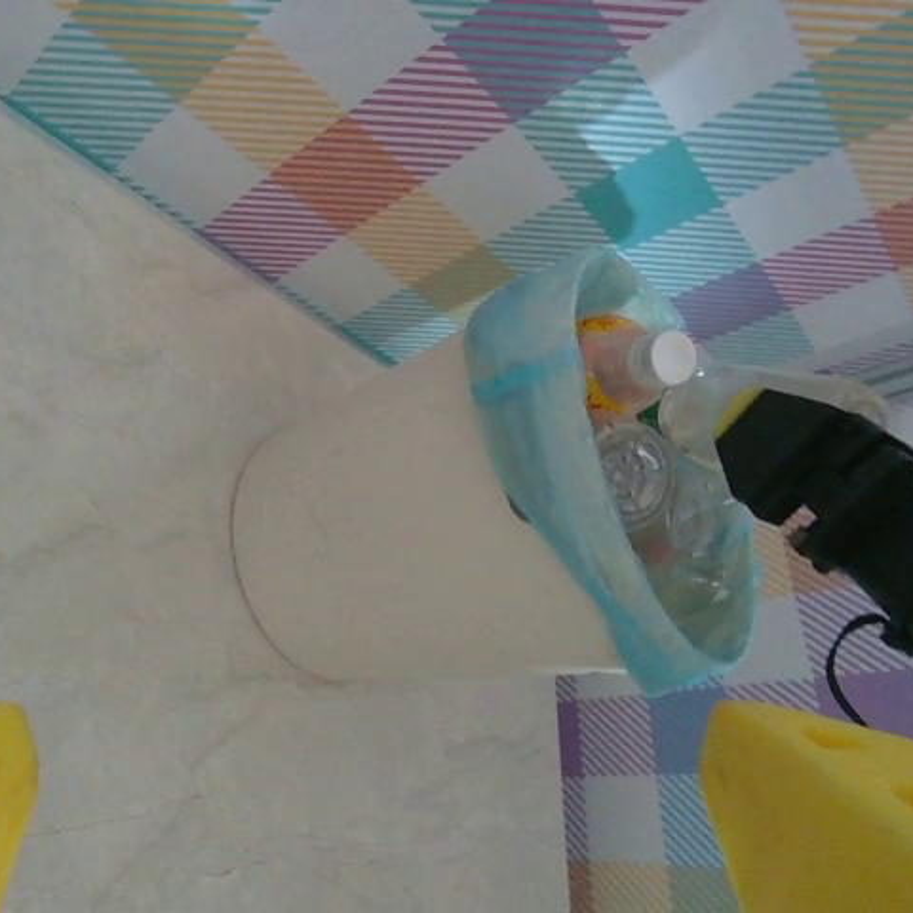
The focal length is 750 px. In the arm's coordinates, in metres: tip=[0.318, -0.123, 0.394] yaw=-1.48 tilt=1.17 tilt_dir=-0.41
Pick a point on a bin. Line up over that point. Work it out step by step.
Bin: at (392, 550)
Where the gripper would land: left of the picture
Offset right in the picture ~ 0.261 m
Offset up in the picture ~ 0.152 m
Picture right, in the arm's axes = (cos(yaw), sin(yaw)) = (cos(-1.48), sin(-1.48)) = (0.091, -0.996)
Picture up, in the arm's axes = (-sin(yaw), cos(yaw)) = (0.996, 0.091)
Move = offset right * picture right + offset up * picture up = 0.261 * (0.091, -0.996) + 0.152 * (0.996, 0.091) = (0.175, -0.246) m
New position = tip + move = (0.318, -0.123) + (0.175, -0.246) = (0.493, -0.369) m
Distance to move = sqrt(0.175**2 + (-0.246)**2) = 0.302 m
Already lined up (within 0.02 m)? 0.302 >= 0.02, so no
